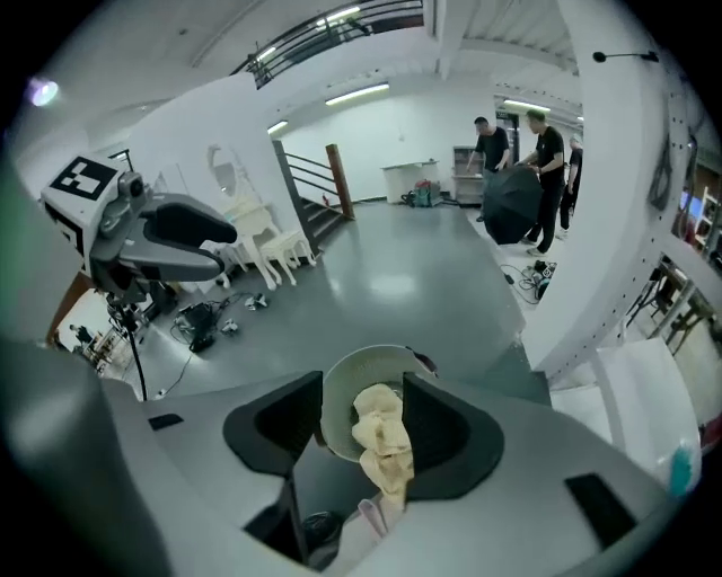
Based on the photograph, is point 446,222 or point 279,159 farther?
point 446,222

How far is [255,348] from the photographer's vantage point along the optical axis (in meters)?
1.018

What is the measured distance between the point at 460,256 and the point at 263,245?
1.803 m

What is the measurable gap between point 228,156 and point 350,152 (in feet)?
8.925

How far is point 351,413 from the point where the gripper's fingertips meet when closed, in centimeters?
64.8

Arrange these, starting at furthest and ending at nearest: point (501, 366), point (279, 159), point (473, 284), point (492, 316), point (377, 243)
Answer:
point (377, 243)
point (279, 159)
point (473, 284)
point (492, 316)
point (501, 366)

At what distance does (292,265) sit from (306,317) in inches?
35.08

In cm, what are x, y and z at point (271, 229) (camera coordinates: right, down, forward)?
(-88.9, -60.2, 149.1)

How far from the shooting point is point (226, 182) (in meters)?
1.346

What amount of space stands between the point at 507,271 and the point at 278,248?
7.331ft

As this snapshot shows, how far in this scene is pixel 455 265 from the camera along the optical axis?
126.7 centimetres

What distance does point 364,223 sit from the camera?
2.511 m

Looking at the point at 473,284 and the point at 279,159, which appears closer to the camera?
the point at 473,284

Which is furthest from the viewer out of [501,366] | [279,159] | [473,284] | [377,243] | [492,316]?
[377,243]

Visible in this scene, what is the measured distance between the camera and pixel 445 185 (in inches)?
118.87

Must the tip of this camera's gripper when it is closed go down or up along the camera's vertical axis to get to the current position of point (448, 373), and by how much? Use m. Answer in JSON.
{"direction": "down", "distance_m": 0.313}

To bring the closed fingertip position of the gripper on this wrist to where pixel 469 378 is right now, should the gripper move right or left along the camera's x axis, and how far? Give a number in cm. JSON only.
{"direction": "right", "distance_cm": 47.1}

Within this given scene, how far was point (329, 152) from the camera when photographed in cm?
221.2

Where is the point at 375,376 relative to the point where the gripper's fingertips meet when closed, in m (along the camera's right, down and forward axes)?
(0.055, 0.280, 0.510)

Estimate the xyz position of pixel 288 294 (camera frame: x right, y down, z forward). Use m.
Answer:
(-0.658, 0.033, 1.436)

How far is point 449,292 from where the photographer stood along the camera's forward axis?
105.0cm

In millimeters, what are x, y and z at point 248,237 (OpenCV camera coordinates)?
(-1002, -474, 1301)

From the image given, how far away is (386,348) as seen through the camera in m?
0.532

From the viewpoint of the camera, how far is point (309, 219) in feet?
8.059

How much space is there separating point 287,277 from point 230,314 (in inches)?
26.69

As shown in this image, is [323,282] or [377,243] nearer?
[323,282]

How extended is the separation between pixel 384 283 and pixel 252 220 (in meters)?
1.292
